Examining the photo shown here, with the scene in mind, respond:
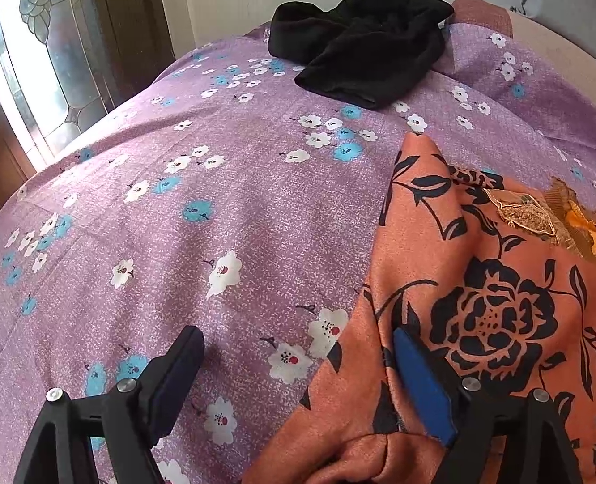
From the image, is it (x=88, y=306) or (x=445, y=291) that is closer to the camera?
(x=445, y=291)

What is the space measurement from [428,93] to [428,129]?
8.8 centimetres

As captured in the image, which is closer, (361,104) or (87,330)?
(87,330)

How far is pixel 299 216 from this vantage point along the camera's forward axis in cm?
16.6

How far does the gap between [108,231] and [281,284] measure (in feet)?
0.455

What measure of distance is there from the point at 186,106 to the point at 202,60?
228 millimetres

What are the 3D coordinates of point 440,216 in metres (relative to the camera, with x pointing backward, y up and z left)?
(-0.116, 0.013, -0.066)

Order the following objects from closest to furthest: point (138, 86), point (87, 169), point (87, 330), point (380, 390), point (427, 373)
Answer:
point (427, 373)
point (380, 390)
point (87, 330)
point (87, 169)
point (138, 86)

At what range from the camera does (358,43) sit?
0.875 feet

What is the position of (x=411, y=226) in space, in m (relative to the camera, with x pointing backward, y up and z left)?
(-0.120, 0.008, -0.053)

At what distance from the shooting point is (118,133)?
0.268 m

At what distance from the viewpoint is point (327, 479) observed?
0.215 feet

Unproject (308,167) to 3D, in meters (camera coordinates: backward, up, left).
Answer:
(-0.200, 0.056, -0.008)

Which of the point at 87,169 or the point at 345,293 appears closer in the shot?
the point at 345,293

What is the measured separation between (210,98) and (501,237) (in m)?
0.348

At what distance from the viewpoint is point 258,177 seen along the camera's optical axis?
0.642 feet

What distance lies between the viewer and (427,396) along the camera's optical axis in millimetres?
64

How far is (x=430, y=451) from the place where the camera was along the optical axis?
6.5 cm

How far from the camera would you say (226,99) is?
0.975 feet

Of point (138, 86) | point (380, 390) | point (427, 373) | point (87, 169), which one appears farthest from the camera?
point (138, 86)

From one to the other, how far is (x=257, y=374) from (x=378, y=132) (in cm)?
22.4

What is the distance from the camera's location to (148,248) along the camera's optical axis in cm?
15.6

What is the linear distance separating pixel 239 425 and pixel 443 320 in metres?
0.094
